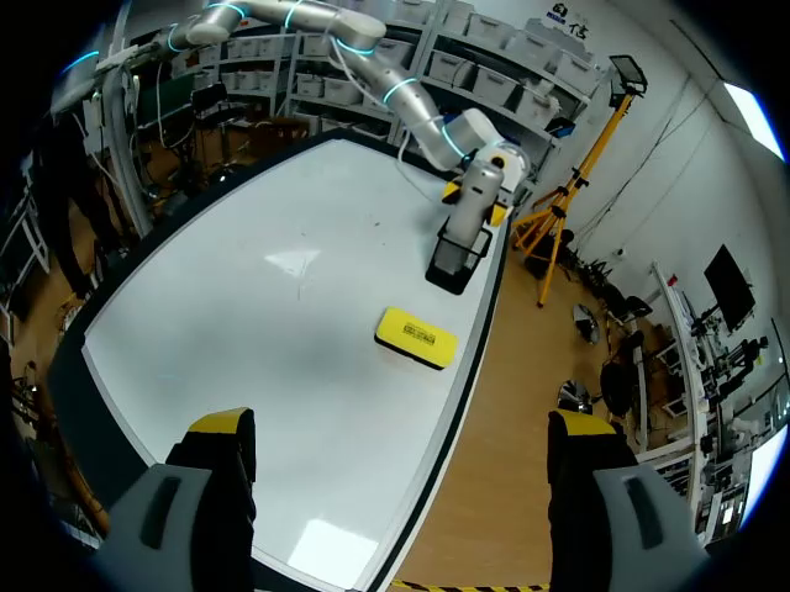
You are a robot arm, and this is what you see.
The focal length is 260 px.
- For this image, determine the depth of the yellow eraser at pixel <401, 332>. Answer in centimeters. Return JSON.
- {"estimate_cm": 34.8}
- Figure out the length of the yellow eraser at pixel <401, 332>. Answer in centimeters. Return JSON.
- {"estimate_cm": 11.1}
